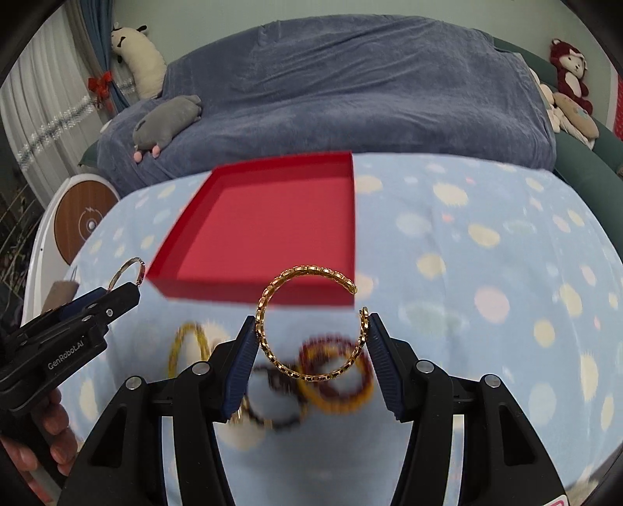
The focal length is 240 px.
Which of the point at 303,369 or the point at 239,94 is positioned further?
the point at 239,94

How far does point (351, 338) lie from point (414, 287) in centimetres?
8.7

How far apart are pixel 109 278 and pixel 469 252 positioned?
57.3cm

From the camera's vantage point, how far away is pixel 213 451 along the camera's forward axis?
40 millimetres

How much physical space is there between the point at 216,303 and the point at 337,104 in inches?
35.49

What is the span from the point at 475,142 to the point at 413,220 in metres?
0.735

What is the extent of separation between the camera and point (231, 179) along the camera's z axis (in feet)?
1.321

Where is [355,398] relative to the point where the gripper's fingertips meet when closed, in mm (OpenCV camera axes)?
(35, 79, 49)

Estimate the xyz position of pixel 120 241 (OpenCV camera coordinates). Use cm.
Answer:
(-41.2, -4.5, 39.5)

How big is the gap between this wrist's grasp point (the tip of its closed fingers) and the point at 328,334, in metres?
0.098

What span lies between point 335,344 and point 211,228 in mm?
260

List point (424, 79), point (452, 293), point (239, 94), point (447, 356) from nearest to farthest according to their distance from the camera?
1. point (447, 356)
2. point (452, 293)
3. point (424, 79)
4. point (239, 94)

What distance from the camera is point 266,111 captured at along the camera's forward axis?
2.993 ft

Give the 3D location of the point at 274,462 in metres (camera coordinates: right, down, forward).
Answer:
(-0.032, 0.168, 0.148)

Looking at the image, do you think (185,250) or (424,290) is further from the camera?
(185,250)

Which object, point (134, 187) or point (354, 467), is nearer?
point (354, 467)

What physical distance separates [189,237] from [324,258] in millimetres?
207

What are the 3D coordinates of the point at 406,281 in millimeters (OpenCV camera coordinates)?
(100, 21, 244)

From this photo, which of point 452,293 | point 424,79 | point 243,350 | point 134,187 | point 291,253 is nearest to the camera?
point 243,350

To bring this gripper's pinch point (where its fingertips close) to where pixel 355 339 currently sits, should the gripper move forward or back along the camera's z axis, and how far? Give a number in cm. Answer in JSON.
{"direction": "forward", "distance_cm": 8.5}

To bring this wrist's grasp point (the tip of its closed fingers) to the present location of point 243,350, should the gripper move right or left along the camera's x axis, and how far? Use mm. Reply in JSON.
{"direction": "left", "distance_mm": 28}

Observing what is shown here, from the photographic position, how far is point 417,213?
1.013ft

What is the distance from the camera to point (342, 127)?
0.756 meters

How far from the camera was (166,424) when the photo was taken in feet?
0.562

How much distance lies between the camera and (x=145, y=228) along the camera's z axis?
1.324 feet

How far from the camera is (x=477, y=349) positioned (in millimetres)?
179

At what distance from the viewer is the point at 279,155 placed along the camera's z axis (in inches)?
32.67
